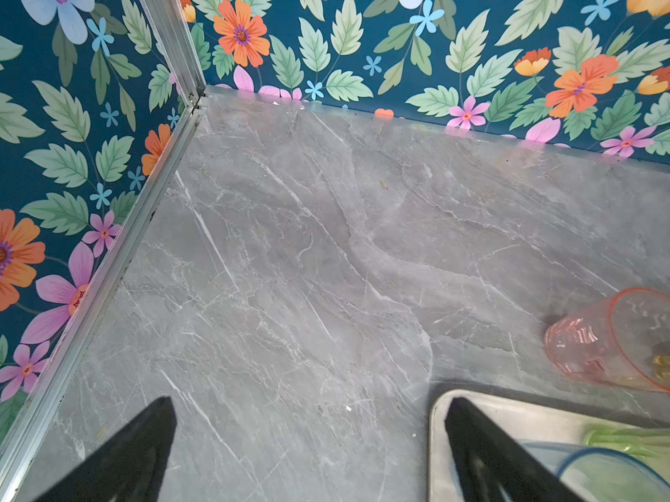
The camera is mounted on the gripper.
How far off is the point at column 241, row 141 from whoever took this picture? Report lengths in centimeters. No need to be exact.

43 cm

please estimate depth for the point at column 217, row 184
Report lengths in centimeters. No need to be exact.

40 cm

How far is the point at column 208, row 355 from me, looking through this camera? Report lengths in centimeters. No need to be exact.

31 cm

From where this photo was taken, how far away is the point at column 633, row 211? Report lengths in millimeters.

436 mm

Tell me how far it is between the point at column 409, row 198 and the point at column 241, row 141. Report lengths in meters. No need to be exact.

0.27 m

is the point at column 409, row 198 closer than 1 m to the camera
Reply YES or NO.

YES

